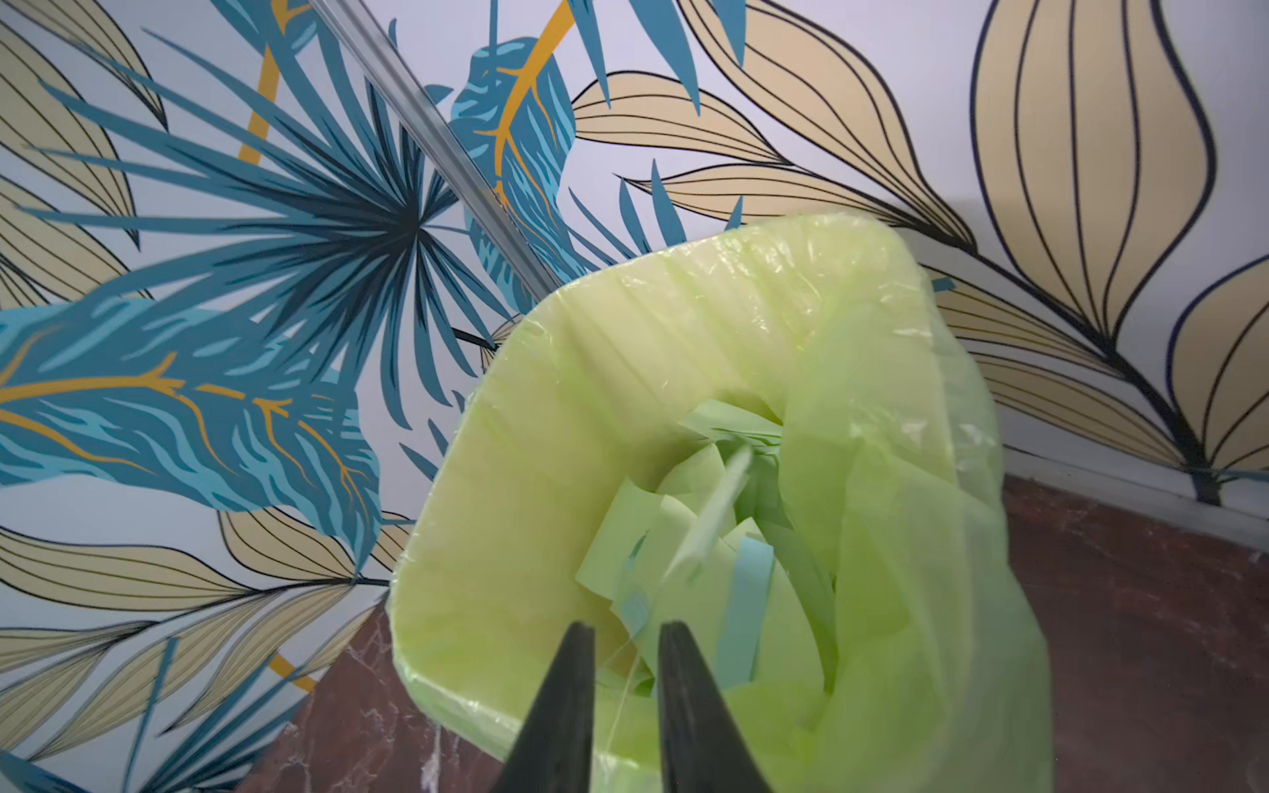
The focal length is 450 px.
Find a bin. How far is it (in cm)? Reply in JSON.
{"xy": [481, 522], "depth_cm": 22.5}
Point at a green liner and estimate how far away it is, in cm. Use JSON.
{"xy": [913, 481], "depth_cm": 11.5}
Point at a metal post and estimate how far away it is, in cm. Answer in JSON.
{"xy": [440, 145], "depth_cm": 53.2}
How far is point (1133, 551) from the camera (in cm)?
28.5
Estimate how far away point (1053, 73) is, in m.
0.196
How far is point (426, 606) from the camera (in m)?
0.186
